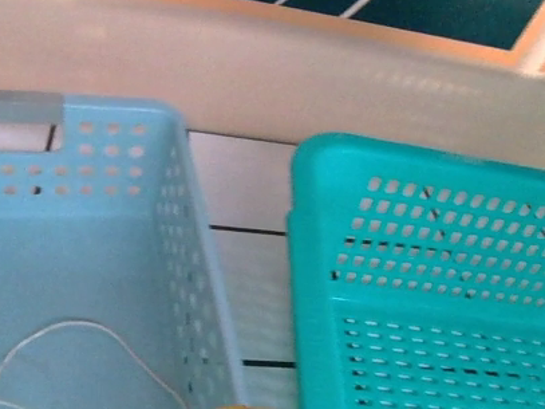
Question: If I drew a straight line from the surface at (276, 63) to the surface at (243, 180), how long would it be, in m?
Answer: 0.087 m

Question: If I drew a straight line from the surface at (243, 267) to the surface at (530, 209), how long would it be, in m?
Answer: 0.176 m

Question: If I drew a straight line from the surface at (20, 201) to the surface at (514, 85), how long would it be, in m?
Answer: 0.370 m

